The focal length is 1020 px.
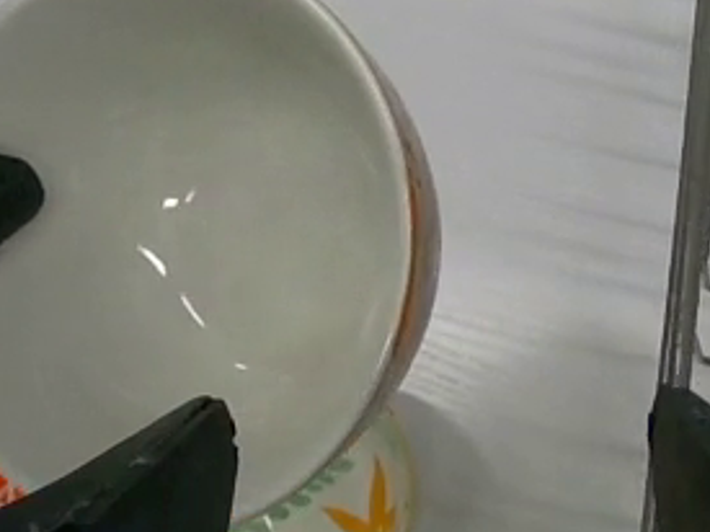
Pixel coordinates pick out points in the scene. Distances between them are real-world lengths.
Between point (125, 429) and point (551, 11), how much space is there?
0.325 meters

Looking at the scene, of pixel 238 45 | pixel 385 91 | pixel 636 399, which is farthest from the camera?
pixel 636 399

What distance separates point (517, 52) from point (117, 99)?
0.280 meters

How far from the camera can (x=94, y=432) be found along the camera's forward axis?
231mm

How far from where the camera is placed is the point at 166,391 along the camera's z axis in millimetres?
245

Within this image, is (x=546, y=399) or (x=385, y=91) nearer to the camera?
(x=385, y=91)

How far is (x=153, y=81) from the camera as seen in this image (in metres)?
0.240

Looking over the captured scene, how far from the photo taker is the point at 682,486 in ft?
0.398

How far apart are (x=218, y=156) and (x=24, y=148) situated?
43mm

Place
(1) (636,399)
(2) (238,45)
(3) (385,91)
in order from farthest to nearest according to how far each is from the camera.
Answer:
(1) (636,399) → (2) (238,45) → (3) (385,91)

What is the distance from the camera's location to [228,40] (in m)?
0.229

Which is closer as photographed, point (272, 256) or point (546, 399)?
point (272, 256)

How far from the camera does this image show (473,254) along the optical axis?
464 mm

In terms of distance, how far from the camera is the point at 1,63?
225mm

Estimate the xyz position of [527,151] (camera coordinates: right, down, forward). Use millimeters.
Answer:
(80, -53, 467)

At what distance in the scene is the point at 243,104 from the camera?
0.243m

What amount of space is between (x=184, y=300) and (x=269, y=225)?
0.093 ft

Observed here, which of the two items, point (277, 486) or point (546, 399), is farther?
point (546, 399)

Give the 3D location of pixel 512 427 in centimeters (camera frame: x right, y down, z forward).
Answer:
(6.9, 7.0, 43.9)

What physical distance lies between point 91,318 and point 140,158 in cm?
3.9

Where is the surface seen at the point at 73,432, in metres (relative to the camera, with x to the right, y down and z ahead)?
(-0.060, 0.036, 0.229)

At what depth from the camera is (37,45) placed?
0.225 meters

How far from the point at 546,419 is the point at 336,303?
22.0 cm
